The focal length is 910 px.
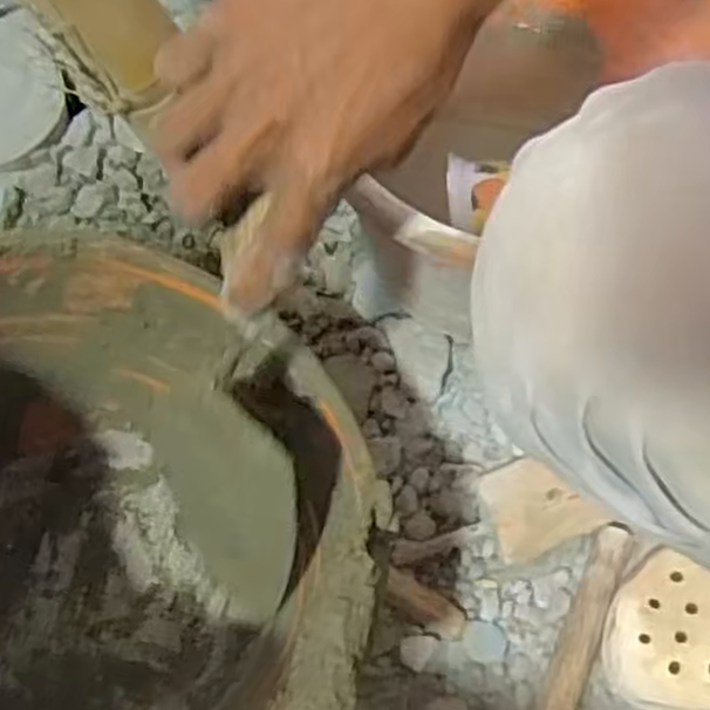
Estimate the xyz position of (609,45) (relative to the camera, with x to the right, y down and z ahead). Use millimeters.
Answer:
(176, -210, 653)

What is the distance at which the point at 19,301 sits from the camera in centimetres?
48.6

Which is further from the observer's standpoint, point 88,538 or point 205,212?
point 88,538

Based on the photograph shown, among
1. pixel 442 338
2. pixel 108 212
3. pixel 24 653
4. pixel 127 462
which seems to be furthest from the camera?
pixel 108 212

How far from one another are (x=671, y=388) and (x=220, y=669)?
36.6 cm

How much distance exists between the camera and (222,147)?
364 mm

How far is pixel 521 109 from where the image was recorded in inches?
29.68

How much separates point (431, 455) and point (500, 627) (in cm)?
13.1

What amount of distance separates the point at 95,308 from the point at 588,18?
0.39 m

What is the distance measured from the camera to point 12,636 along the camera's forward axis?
51.5 cm

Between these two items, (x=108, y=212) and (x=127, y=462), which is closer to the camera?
(x=127, y=462)

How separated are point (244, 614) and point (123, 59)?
1.102ft

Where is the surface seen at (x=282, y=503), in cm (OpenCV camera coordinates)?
(-3.4, 7.1, 43.2)

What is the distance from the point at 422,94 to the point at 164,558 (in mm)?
308

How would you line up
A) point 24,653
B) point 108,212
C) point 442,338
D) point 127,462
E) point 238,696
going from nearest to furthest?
point 238,696
point 24,653
point 127,462
point 442,338
point 108,212

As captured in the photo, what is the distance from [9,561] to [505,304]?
0.44 meters

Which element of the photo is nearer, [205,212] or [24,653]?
[205,212]

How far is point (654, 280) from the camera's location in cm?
20.1

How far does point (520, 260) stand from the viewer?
234 millimetres

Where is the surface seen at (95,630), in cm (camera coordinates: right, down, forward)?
(-14.8, 15.8, 51.2)

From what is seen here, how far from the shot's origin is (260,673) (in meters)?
0.46

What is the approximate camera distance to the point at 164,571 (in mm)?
526

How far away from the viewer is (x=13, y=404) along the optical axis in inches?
20.97
